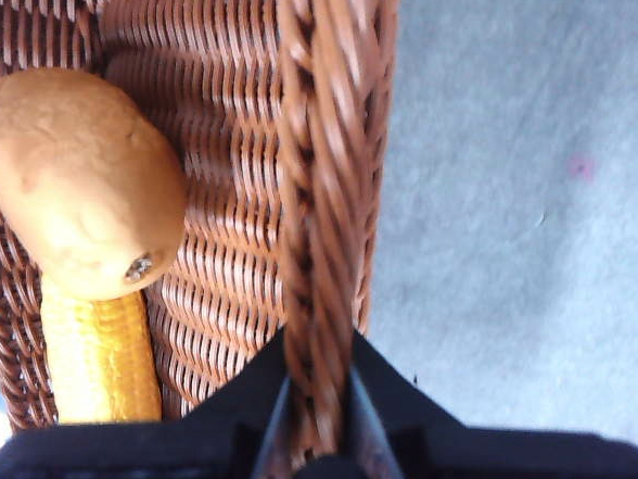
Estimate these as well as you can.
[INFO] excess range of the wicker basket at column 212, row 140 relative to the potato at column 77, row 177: 26 millimetres
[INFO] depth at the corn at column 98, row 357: 193 millimetres
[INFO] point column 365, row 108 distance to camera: 89 millimetres
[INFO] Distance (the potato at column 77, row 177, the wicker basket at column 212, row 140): 46 millimetres
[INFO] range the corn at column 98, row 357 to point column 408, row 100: 174 millimetres
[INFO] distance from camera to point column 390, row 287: 259 millimetres
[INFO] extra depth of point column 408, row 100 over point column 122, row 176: 76 millimetres
